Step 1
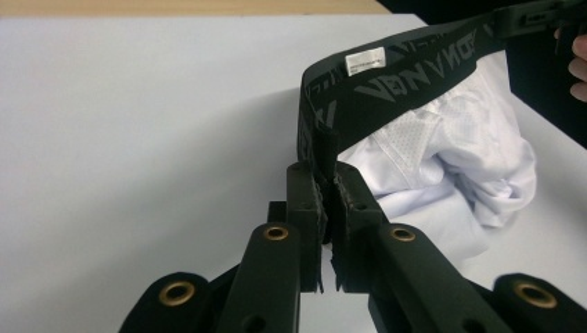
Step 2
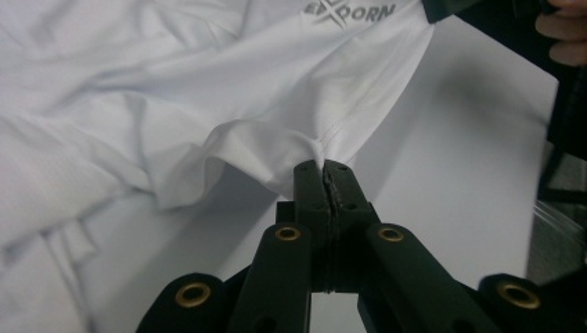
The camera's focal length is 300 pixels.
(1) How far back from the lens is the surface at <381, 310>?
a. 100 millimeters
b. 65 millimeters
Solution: b
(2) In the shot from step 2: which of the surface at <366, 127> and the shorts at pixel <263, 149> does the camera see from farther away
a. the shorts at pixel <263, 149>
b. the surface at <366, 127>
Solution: b
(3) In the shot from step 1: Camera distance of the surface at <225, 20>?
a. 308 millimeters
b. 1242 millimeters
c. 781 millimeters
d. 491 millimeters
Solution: a
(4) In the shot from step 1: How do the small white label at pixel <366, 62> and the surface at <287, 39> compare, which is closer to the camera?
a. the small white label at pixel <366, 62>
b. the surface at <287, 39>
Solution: a
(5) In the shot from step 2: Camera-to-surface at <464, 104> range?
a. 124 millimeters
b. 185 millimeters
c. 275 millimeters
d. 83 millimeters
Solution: c
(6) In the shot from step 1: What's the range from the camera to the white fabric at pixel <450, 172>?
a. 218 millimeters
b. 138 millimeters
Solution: a
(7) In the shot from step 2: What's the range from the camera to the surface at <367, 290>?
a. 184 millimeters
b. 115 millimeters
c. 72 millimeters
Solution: c
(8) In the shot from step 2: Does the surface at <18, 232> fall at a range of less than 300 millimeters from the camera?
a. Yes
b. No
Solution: a
